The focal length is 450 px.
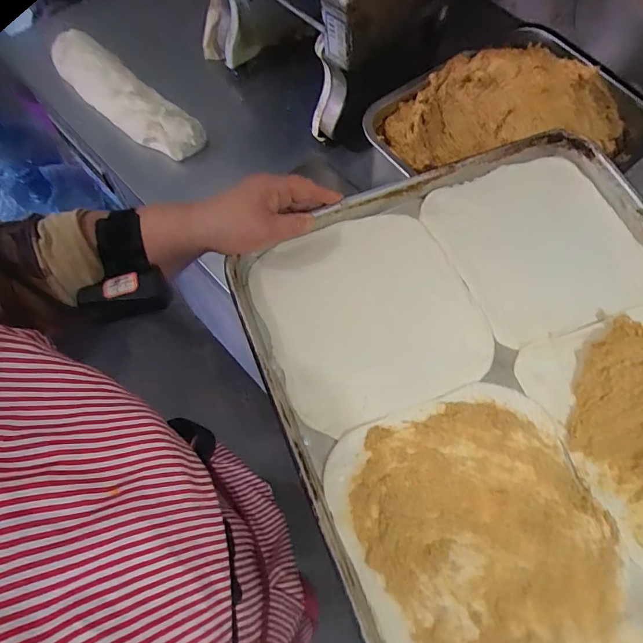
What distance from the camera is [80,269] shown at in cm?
37.2

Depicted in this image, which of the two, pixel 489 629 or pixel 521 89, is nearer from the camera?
pixel 489 629

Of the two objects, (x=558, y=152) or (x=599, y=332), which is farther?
(x=558, y=152)

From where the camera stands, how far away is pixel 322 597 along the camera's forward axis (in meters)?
1.156

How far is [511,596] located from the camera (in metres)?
0.329

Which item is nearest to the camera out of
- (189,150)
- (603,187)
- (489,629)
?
(489,629)

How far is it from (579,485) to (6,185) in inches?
56.43

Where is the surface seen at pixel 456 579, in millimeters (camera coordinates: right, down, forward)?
(99, 190, 331)

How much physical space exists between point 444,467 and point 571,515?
0.101 m

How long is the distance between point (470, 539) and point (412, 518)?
0.148ft

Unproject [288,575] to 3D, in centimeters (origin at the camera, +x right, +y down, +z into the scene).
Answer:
(-3.1, 23.9, 42.3)

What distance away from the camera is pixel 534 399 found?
38.6 cm

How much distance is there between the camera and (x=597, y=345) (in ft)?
1.293

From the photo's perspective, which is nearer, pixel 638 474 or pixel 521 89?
pixel 638 474

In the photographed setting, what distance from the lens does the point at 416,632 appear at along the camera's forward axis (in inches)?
12.53

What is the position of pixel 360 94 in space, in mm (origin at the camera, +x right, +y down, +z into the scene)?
(57, -331, 654)

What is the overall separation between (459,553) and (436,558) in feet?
0.060

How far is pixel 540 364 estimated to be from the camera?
1.302 feet

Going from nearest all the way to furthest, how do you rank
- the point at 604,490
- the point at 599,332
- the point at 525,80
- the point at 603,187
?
the point at 604,490 → the point at 599,332 → the point at 603,187 → the point at 525,80

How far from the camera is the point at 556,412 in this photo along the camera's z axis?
0.379m

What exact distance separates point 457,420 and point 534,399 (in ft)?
0.235

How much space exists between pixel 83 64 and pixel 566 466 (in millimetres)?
878

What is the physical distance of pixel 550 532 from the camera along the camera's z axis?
0.345 m
